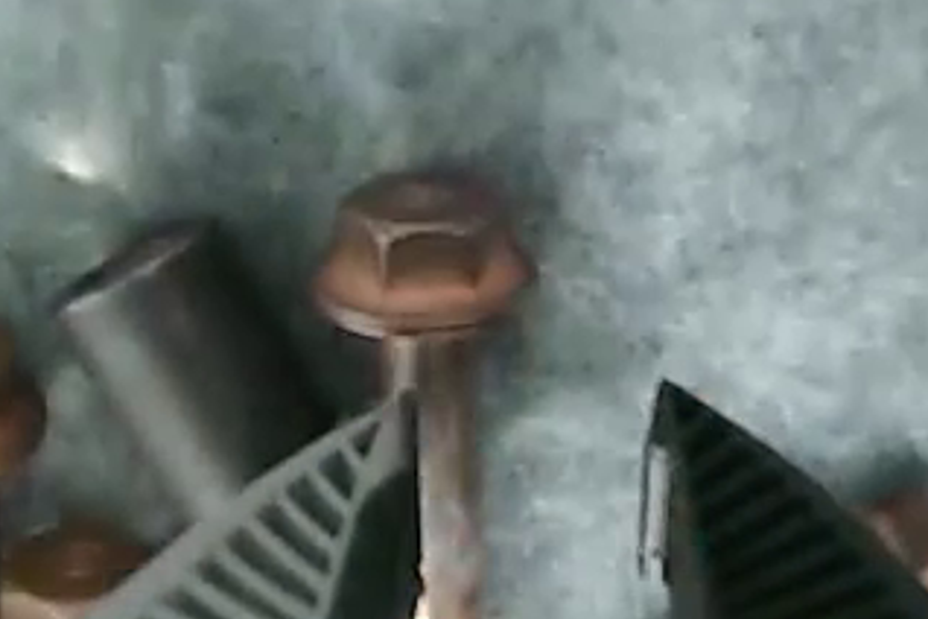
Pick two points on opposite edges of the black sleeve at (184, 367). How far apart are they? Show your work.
Real span ≈ 1.7 cm
Edge pixels: (119, 414), (267, 310)
Apparent span = √((267 − 119)² + (414 − 310)²) = 181 px
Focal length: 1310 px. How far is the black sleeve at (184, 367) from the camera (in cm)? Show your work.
Distance = focal length × real span ÷ apparent span = 1310 × 1.7 ÷ 181 = 12.3 cm
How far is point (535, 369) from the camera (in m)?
0.133
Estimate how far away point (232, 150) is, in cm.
12.8
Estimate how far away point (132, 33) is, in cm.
12.5
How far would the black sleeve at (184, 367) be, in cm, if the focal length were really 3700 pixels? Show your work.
Distance = focal length × real span ÷ apparent span = 3700 × 1.7 ÷ 181 = 34.8 cm
